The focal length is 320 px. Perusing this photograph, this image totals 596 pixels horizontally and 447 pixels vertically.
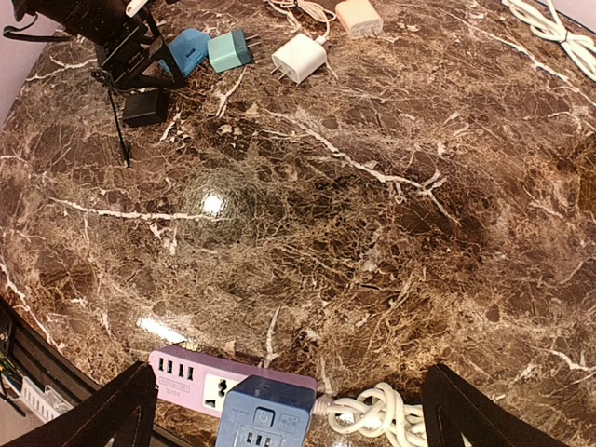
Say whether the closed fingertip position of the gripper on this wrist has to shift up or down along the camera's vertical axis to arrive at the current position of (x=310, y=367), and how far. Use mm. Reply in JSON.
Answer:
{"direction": "down", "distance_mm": 79}

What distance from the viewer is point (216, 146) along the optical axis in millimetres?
325

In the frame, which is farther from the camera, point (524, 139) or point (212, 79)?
point (212, 79)

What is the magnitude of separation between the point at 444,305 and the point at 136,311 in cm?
31.0

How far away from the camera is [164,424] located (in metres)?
0.281

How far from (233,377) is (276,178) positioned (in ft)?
0.620

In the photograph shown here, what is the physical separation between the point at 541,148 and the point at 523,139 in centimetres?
2.5

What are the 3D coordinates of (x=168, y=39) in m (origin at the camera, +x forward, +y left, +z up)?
(0.370, 0.168, 0.256)

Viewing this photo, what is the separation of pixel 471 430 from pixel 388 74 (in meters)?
0.335

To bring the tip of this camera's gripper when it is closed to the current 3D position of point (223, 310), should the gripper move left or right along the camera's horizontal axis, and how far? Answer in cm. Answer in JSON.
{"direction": "left", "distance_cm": 6.3}

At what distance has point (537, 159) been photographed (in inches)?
10.60

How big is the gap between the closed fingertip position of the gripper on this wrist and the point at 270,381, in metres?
0.165

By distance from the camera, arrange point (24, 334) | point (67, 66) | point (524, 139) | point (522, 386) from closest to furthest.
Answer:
point (522, 386) < point (524, 139) < point (24, 334) < point (67, 66)

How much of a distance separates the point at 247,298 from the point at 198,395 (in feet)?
0.337

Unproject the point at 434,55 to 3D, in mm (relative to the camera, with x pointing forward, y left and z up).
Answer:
(307, -167, 194)

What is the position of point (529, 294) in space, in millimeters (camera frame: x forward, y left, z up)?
(249, -237, -69)

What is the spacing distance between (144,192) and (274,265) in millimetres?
168

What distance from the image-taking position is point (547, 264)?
0.822 ft

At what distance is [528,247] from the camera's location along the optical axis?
10.13 inches

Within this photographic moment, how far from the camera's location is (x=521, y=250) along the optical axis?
25.8cm

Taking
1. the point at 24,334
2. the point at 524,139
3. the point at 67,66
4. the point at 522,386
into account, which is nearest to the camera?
the point at 522,386

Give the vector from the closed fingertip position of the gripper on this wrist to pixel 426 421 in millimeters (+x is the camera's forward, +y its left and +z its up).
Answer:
(-7, -46, -14)

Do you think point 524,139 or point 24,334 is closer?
point 524,139

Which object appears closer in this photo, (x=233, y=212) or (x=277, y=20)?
(x=233, y=212)

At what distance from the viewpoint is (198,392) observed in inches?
9.95

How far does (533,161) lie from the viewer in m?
0.270

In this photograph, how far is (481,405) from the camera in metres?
0.063
